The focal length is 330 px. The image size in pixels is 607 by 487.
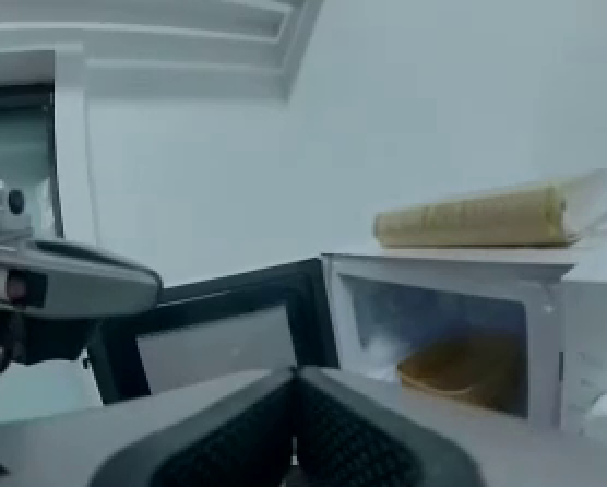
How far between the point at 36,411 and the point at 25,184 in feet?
3.286

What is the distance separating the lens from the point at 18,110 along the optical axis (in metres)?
1.096

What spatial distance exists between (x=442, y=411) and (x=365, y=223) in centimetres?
113.2

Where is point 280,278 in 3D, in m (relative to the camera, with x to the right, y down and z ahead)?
(-0.032, 0.049, 0.463)

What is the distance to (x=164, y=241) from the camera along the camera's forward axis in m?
1.204

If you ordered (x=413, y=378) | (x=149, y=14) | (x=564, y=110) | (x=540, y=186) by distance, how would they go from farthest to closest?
(x=149, y=14), (x=564, y=110), (x=413, y=378), (x=540, y=186)

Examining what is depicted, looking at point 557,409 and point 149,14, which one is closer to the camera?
point 557,409

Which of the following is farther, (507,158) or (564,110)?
(507,158)

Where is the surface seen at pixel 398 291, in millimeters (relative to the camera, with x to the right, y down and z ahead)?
(153, 79, 523)

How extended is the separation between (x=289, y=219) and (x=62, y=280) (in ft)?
4.332

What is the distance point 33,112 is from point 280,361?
4.964 ft

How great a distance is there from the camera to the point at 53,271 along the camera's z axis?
0.508 feet

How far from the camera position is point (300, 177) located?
1513mm

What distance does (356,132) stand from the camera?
114.5cm

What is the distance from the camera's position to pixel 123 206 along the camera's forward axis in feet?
3.689

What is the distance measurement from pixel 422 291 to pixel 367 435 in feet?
1.686

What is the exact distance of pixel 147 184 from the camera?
1.169 meters

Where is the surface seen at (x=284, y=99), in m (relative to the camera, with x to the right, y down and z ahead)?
(-0.089, -0.686, 1.472)

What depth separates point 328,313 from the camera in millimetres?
477

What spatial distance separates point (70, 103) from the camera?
3.218 ft

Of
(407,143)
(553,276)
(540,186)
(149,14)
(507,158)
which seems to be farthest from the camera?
(149,14)

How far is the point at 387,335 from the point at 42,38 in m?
1.521

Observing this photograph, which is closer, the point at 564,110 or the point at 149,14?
the point at 564,110
